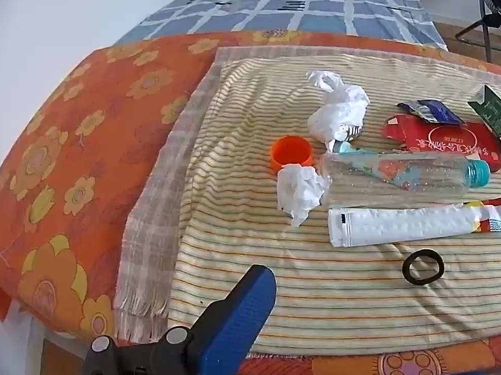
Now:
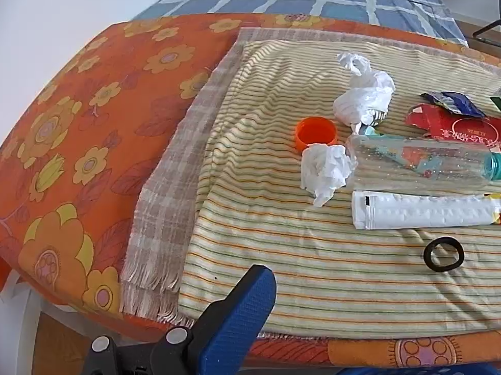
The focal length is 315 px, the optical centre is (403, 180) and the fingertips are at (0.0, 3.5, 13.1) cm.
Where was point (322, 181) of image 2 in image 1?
[296, 203]
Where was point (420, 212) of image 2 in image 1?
[398, 226]
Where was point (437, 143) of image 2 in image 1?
[413, 154]
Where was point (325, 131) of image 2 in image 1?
[300, 149]
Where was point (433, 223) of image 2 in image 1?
[411, 236]
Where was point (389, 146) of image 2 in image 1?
[364, 161]
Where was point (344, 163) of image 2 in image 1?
[314, 184]
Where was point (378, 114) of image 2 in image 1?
[352, 129]
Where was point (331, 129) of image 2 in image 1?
[306, 147]
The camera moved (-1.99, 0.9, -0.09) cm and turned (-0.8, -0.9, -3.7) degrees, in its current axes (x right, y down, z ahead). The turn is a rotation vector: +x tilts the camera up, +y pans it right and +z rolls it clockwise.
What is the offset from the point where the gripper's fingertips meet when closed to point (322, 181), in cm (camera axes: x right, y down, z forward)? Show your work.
Match in image 1: (296, 203)
Lens distortion: too large to triangulate
Depth by eye ≈ 26.8 cm
Right of the camera = (x − centre x) × depth ÷ focal length = (322 − 403) × 26.8 ÷ 315 = -6.9 cm
Down from the camera = (y − centre y) × depth ÷ focal length = (181 − 180) × 26.8 ÷ 315 = 0.1 cm
Offset = (right, down, depth) − fingertips = (-6.9, 0.1, 26.8) − (0.0, 3.5, 13.1) = (-6.9, -3.4, 13.7) cm
Between the fingers? no
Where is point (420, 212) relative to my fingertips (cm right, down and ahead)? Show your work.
Match in image 1: (398, 226)
Lens distortion: small
Corrected for the turn = (398, 226) rotated by (0.8, 0.9, 3.7) degrees = (400, 221)
Disparity in x = 400 − 420 = -20 px
Pixels from centre = 400 − 403 = -3 px
Depth = (focal length × move right − pixels from centre × move ahead) ÷ disparity = (315 × (-1.99) − (-3) × (-0.09)) ÷ (-20) = (-626.85 − 0.27) ÷ (-20) = -627.12 ÷ (-20) = 31.4 cm
Right of the camera = (x − centre x) × depth ÷ focal length = (420 − 403) × 31.4 ÷ 315 = 1.7 cm
Down from the camera = (y − centre y) × depth ÷ focal length = (212 − 180) × 31.4 ÷ 315 = 3.2 cm
Offset = (right, down, depth) − fingertips = (1.7, 3.2, 31.4) − (0.0, 3.5, 13.1) = (1.7, -0.3, 18.3) cm
Between the fingers? no
